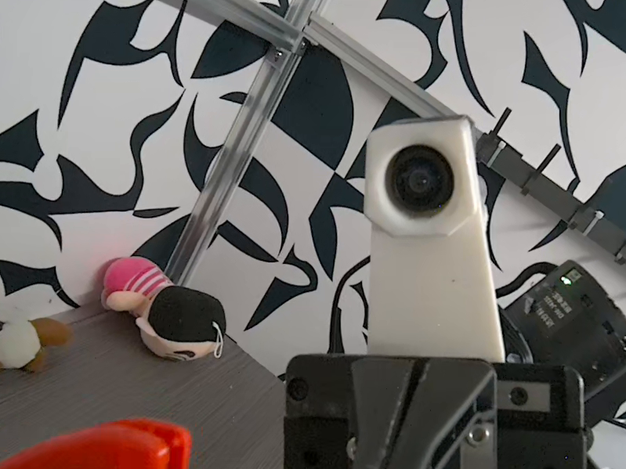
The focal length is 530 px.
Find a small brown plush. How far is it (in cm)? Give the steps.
Position in the image: (3, 341)
Edge pixels: (5, 309), (10, 367)
Size in pixels = sqrt((10 - 5)^2 + (367 - 309)^2) = 58 px
Real size: about 6.0 cm
Distance from the camera = focal length * real size / size in pixels = 530 * 6.0 / 58 = 54.8 cm
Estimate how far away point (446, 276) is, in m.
0.176
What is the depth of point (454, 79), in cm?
74.3
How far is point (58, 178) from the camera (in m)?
0.571
